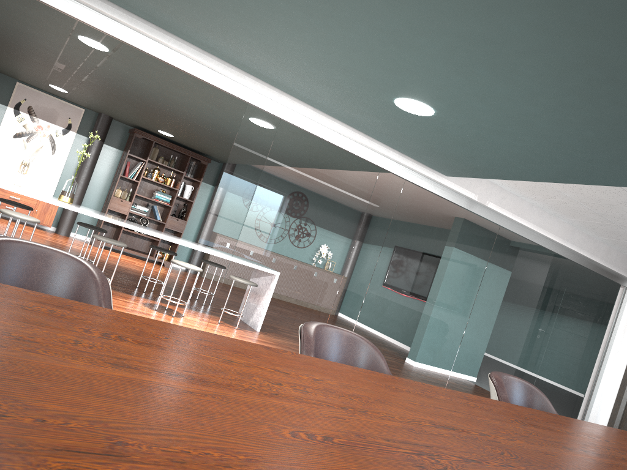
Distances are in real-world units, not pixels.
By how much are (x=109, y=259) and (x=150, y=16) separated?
5.12m

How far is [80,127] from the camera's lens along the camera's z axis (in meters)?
8.70

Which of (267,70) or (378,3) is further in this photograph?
(267,70)

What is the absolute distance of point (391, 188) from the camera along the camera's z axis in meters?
4.59

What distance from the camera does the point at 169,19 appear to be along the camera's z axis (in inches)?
126

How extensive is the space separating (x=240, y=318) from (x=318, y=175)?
4.09ft

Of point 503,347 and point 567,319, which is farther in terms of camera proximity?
point 567,319

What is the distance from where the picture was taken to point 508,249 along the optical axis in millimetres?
5388

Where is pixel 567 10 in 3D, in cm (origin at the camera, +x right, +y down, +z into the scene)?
(83, -74, 179)

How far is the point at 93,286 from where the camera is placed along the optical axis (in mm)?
1576

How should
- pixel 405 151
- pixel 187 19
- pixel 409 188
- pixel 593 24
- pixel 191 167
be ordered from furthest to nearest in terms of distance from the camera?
pixel 191 167 > pixel 409 188 > pixel 405 151 > pixel 187 19 > pixel 593 24

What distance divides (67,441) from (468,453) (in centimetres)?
85

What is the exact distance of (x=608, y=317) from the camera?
6367mm

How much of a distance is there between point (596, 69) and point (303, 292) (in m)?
2.74

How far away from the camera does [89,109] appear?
8721mm

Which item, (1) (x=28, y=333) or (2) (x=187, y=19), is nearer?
(1) (x=28, y=333)

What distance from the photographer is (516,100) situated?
8.64ft

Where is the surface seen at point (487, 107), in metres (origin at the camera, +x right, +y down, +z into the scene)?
(0.91, -0.67, 2.84)

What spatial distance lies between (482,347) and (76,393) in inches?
202

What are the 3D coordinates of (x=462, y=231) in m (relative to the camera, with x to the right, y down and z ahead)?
(1.39, -0.04, 5.05)

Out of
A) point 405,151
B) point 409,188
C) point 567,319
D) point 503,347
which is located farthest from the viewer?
point 567,319

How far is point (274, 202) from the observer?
13.4 feet

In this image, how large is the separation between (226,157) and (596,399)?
6.18 meters
